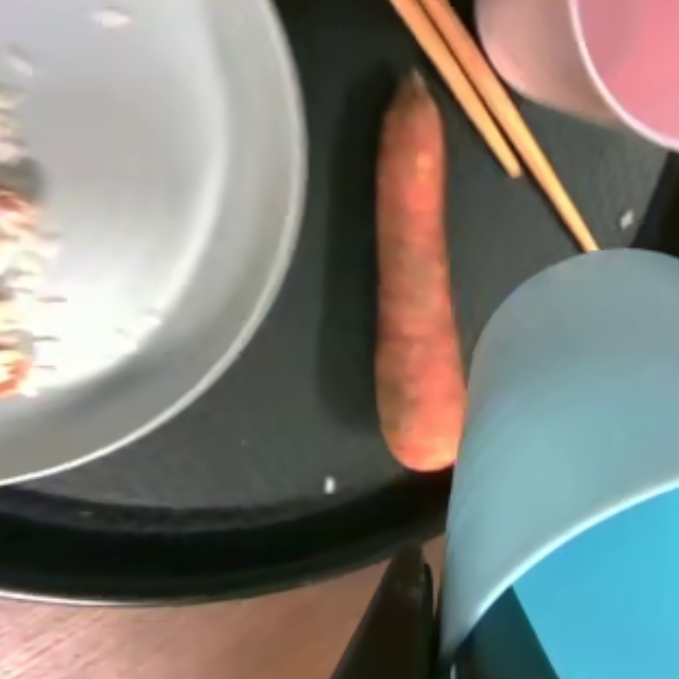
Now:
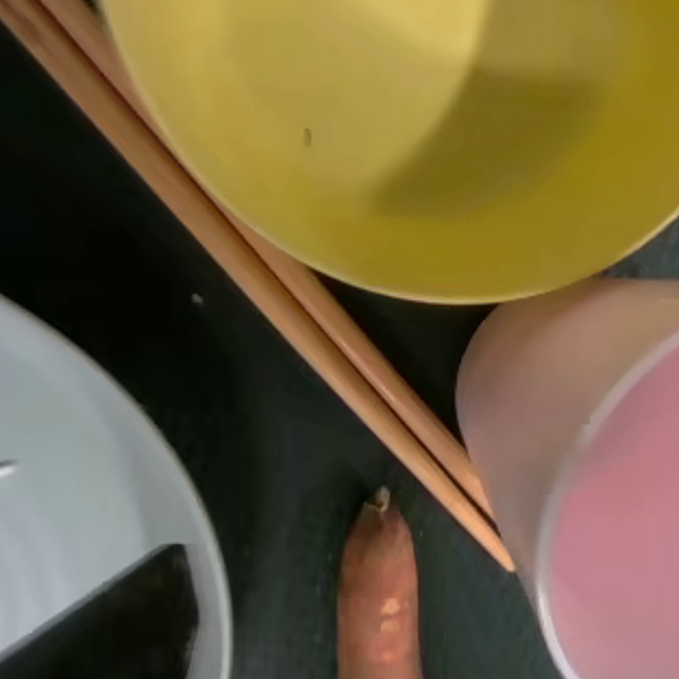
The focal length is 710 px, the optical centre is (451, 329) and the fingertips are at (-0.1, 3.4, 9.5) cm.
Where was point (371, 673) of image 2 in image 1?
[407, 216]
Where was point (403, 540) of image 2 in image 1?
[433, 112]
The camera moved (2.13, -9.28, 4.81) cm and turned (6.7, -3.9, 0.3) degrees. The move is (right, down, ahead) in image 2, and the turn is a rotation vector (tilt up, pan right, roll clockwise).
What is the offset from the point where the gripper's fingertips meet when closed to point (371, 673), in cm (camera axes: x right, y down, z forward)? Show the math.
In image 1: (407, 216)
Lens distortion: small
Without the rotation = (407, 216) rotated by (-6.7, 3.9, -0.3) degrees = (455, 300)
Disparity in y = 300 − 673 = -373 px
Pixels from centre = 300 − 329 = -29 px
Depth = (focal length × move down − pixels from centre × move ahead) / disparity = (710 × (-9.28) − (-29) × 4.81) / (-373) = (-6588.8 − (-139.49)) / (-373) = -6449.31 / (-373) = 17.3 cm
Right of the camera = (x − centre x) × depth / focal length = (371 − 451) × 17.3 / 710 = -1.9 cm
Down from the camera = (y − centre y) × depth / focal length = (673 − 329) × 17.3 / 710 = 8.4 cm
Offset = (right, down, depth) − fingertips = (-1.9, 8.4, 17.3) − (-0.1, 3.4, 9.5) = (-1.8, 5.0, 7.8) cm
Is that point where the fingertips would close? no
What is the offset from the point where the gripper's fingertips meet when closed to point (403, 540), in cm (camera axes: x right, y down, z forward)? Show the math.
In image 1: (433, 112)
Lens distortion: small
Without the rotation = (433, 112) rotated by (-6.7, 3.9, -0.3) degrees = (480, 200)
Disparity in y = 200 − 540 = -340 px
Pixels from centre = 200 − 329 = -129 px
Depth = (focal length × move down − pixels from centre × move ahead) / disparity = (710 × (-9.28) − (-129) × 4.81) / (-340) = (-6588.8 − (-620.49)) / (-340) = -5968.31 / (-340) = 17.6 cm
Right of the camera = (x − centre x) × depth / focal length = (403 − 451) × 17.6 / 710 = -1.2 cm
Down from the camera = (y − centre y) × depth / focal length = (540 − 329) × 17.6 / 710 = 5.2 cm
Offset = (right, down, depth) − fingertips = (-1.2, 5.2, 17.6) − (-0.1, 3.4, 9.5) = (-1.1, 1.8, 8.1) cm
Is that point where the fingertips would close? no
